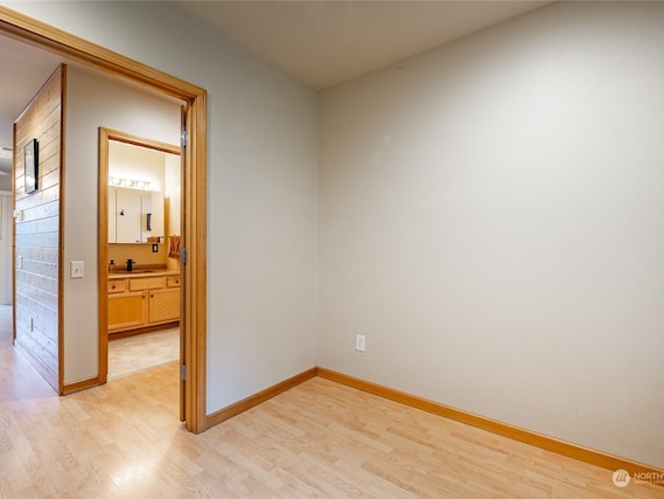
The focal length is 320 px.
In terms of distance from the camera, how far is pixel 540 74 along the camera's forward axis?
1.89m

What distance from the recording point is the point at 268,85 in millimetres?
2458

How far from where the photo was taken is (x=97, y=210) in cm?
275

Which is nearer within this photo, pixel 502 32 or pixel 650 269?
pixel 650 269

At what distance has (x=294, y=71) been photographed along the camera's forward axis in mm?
2589

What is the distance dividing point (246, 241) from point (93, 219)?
5.02 ft

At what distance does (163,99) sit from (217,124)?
5.60ft

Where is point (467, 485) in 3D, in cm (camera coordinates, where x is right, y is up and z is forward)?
(67, -117, 158)

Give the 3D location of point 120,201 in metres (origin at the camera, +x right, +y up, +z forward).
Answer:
(-3.02, 0.68, 4.45)

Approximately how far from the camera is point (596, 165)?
5.74 feet

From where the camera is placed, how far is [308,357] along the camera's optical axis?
288cm

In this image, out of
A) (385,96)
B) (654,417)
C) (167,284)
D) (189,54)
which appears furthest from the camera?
(167,284)

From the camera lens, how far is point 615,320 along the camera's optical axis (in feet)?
5.64

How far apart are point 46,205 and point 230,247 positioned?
2035 millimetres

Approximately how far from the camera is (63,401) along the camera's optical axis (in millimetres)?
2367

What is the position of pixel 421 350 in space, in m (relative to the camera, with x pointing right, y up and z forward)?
(0.66, -0.74, 2.35)

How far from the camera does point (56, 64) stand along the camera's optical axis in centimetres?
263

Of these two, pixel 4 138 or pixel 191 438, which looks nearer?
pixel 191 438

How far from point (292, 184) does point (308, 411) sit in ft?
5.84

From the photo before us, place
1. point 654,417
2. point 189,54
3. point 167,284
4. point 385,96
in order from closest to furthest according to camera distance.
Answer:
1. point 654,417
2. point 189,54
3. point 385,96
4. point 167,284

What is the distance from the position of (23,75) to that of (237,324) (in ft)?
9.93

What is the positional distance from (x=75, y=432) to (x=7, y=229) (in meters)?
6.63

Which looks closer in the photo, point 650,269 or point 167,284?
point 650,269
